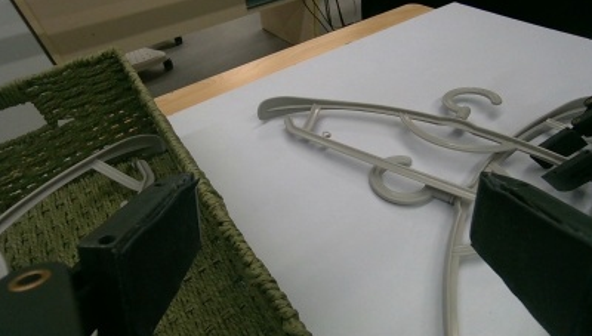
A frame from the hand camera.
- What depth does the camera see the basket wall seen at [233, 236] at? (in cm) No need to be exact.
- 14 cm
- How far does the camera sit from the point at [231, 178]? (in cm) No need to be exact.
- 33 cm
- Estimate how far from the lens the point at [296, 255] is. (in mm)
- 265 mm
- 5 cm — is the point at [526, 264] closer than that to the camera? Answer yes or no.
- no
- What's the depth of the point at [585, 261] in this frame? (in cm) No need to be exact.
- 6 cm
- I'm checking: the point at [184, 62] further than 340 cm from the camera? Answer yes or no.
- no
